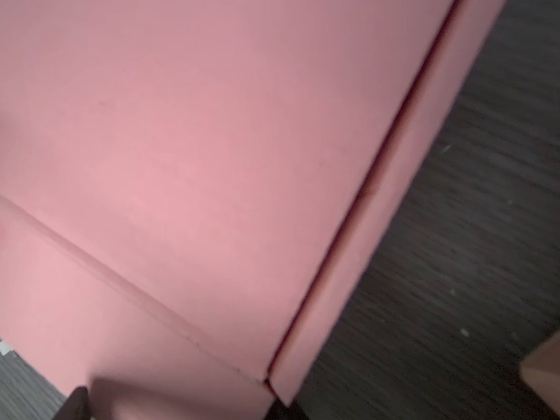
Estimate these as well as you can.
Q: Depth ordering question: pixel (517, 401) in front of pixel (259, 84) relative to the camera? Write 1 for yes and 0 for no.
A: 0
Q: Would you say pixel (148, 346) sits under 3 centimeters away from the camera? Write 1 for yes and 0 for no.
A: 0
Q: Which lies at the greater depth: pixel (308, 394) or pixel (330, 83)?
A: Pixel (308, 394).
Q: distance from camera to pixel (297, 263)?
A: 8.0 centimeters.
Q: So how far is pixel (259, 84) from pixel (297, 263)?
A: 4.0 centimeters.
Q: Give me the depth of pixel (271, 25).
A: 8.3 centimeters.
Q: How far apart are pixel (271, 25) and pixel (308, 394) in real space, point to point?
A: 10.5 centimeters.
